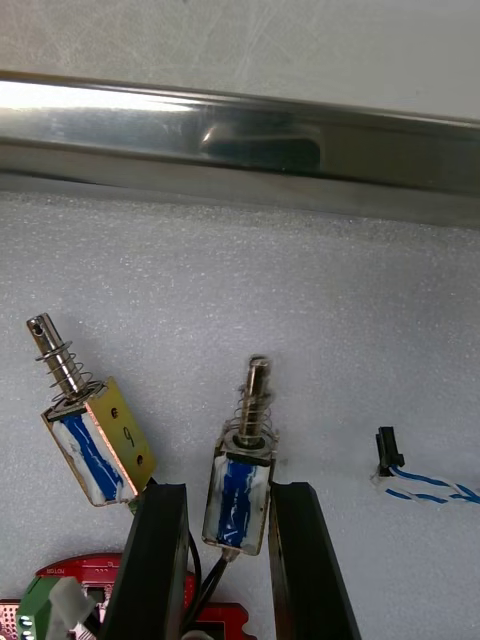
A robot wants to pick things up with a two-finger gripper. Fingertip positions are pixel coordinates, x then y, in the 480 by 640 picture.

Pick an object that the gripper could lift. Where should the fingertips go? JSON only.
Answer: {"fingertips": [[330, 442], [433, 438]]}

